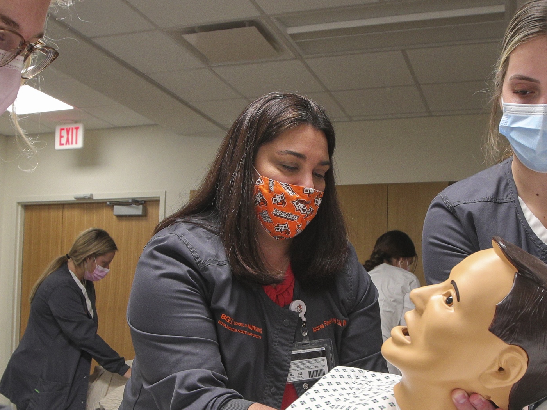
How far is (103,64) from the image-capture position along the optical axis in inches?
195

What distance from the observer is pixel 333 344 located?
1.72 m

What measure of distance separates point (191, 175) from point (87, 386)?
2751 millimetres

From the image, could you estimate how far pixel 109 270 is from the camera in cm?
578

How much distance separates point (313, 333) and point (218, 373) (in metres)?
0.30

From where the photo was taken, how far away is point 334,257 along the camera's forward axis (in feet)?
5.76

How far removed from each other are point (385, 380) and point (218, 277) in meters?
0.48

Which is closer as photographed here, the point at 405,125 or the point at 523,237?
the point at 523,237

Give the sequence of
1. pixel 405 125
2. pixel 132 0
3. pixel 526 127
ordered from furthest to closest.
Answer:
pixel 405 125, pixel 132 0, pixel 526 127

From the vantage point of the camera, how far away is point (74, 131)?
243 inches

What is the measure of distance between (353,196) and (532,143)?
183 inches

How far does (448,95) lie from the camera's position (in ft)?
17.9

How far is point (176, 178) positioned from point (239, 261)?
512 cm

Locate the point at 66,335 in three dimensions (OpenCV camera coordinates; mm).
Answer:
(-1238, 797, 4149)

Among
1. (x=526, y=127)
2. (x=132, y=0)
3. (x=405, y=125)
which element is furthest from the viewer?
(x=405, y=125)

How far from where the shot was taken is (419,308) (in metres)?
1.15

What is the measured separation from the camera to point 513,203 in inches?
57.3

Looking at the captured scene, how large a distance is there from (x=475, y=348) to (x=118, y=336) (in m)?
5.65

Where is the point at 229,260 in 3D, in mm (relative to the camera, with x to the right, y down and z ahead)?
(-101, 134, 1615)

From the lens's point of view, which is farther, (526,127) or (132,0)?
(132,0)

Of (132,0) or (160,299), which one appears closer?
(160,299)

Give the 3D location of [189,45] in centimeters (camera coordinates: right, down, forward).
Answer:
(-53, -99, 460)

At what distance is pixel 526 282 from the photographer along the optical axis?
109cm
